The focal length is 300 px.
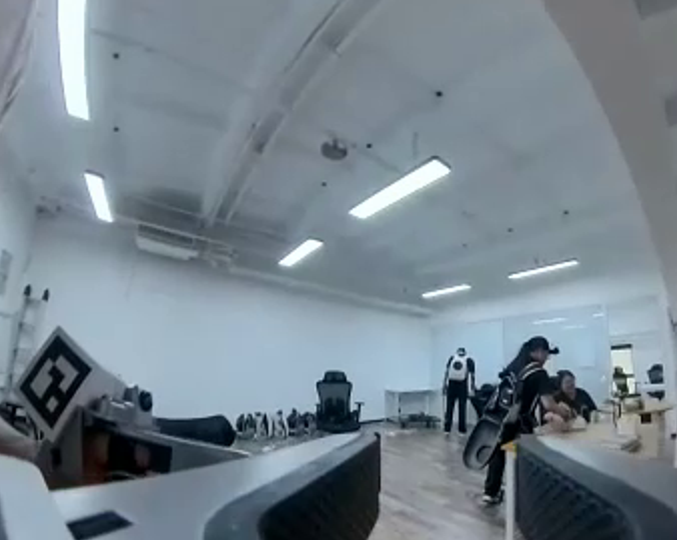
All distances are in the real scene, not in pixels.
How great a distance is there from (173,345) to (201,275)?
1.260 metres

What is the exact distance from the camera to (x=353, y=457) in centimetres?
8.2

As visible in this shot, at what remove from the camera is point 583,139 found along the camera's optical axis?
2374mm

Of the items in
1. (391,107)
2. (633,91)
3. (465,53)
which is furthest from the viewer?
(391,107)

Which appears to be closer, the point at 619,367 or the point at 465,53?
the point at 465,53

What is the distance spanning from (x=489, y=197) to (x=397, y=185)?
205.1 centimetres

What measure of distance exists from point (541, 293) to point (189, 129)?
5.869m

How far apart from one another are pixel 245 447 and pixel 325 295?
3.217 meters

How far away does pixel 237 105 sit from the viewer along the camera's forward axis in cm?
276.2

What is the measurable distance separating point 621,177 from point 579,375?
3.324 metres

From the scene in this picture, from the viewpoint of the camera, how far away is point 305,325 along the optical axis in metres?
6.073

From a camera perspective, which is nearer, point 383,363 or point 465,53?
point 465,53

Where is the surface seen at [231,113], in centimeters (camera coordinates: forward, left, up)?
(287.6, 108.8, 147.7)

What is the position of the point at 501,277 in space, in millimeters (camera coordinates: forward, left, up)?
(5360, -3186, -106)

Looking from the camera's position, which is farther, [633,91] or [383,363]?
[383,363]

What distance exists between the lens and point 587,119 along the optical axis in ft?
6.995

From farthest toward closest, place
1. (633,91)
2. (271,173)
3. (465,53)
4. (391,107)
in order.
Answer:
1. (271,173)
2. (391,107)
3. (465,53)
4. (633,91)

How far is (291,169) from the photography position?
3855 mm

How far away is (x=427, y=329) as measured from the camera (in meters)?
6.418

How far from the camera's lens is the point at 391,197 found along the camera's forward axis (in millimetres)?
2670

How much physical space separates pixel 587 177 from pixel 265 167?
160.36 inches

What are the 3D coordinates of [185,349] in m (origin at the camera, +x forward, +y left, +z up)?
(5.020, 2.575, -1.231)

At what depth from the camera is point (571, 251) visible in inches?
170.36
